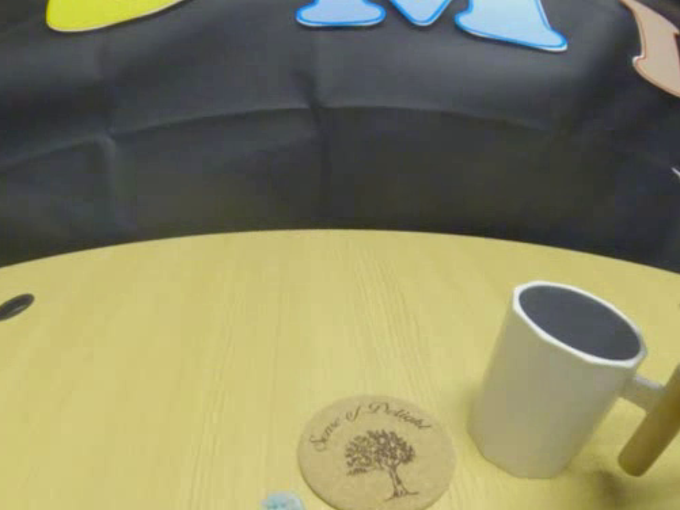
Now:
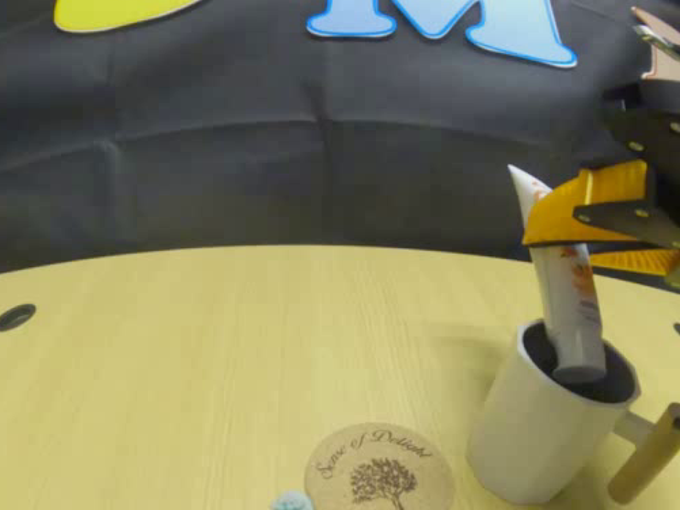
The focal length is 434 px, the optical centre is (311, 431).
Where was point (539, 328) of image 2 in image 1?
[537, 290]
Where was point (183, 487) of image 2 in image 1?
[174, 464]
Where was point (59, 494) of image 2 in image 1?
[49, 475]
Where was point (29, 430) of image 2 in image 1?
[22, 414]
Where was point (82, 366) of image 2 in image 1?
[76, 351]
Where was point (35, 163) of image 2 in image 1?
[32, 159]
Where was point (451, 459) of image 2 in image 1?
[451, 430]
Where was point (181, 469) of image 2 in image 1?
[171, 447]
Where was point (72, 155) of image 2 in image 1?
[68, 150]
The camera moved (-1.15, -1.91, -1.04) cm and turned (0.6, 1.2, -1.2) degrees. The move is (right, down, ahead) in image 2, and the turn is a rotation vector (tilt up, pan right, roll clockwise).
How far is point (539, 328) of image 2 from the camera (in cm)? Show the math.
Match in image 1: (537, 290)
Lens distortion: too large to triangulate
Estimated depth ~ 26.7 cm
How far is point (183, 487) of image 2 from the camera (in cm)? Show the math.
Match in image 1: (174, 464)
Lens distortion: too large to triangulate
Estimated depth ~ 30.8 cm
